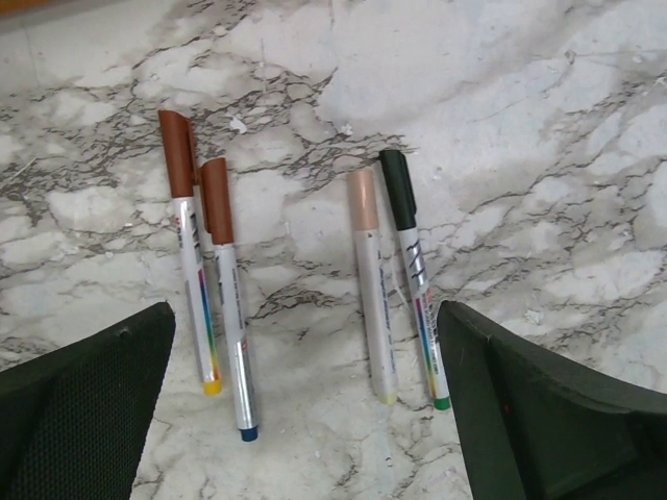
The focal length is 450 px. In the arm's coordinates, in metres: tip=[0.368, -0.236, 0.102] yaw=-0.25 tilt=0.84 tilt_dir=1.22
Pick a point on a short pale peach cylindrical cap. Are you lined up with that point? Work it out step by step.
Short pale peach cylindrical cap: at (362, 193)
Spot straight below the gripper: (292, 284)
Error right in the picture ≈ 0.036 m
Error up in the picture ≈ 0.047 m
Picture right, in the arm's axes = (cos(yaw), sin(yaw)) = (cos(-0.25), sin(-0.25)) = (0.969, -0.247)
Picture up, in the arm's axes = (-sin(yaw), cos(yaw)) = (0.247, 0.969)
Move = error right × picture right + error up × picture up = 0.036 × (0.969, -0.247) + 0.047 × (0.247, 0.969) = (0.046, 0.037) m
Goal = tip + move = (0.368, -0.236) + (0.046, 0.037) = (0.414, -0.199) m
Length of the move = √(0.046² + 0.037²) = 0.059 m
Lined up (within 0.02 m)? 0.059 ≥ 0.02, so no
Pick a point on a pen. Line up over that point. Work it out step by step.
Pen: at (393, 160)
Spot straight below the gripper: (292, 284)
Error right in the picture ≈ 0.051 m
Error up in the picture ≈ 0.064 m
Picture right, in the arm's axes = (cos(yaw), sin(yaw)) = (cos(-0.25), sin(-0.25)) = (0.969, -0.247)
Picture up, in the arm's axes = (-sin(yaw), cos(yaw)) = (0.247, 0.969)
Move = error right × picture right + error up × picture up = 0.051 × (0.969, -0.247) + 0.064 × (0.247, 0.969) = (0.065, 0.049) m
Goal = tip + move = (0.368, -0.236) + (0.065, 0.049) = (0.433, -0.187) m
Length of the move = √(0.065² + 0.049²) = 0.081 m
Lined up before moving (within 0.02 m)? 0.081 ≥ 0.02, so no
